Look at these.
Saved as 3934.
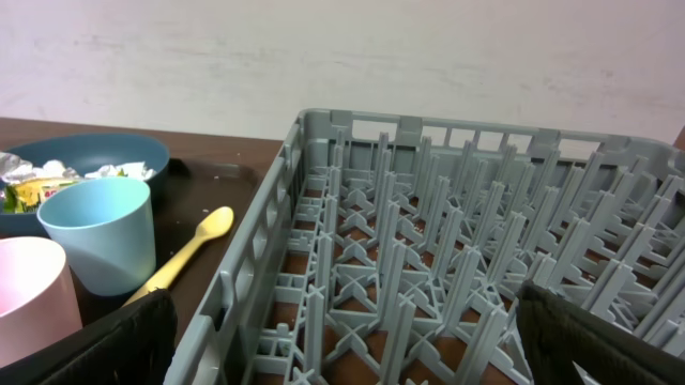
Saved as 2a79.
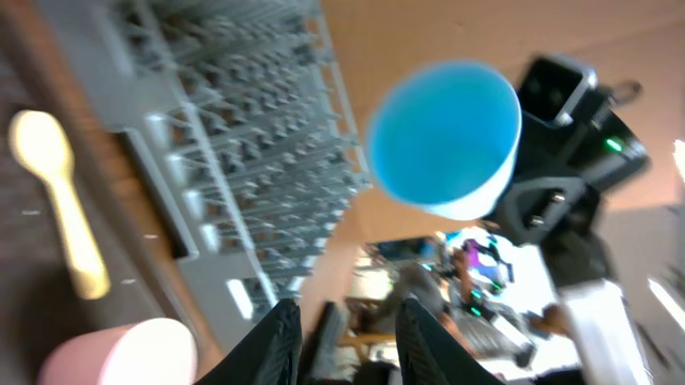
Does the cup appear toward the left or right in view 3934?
Left
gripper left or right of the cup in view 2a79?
Left
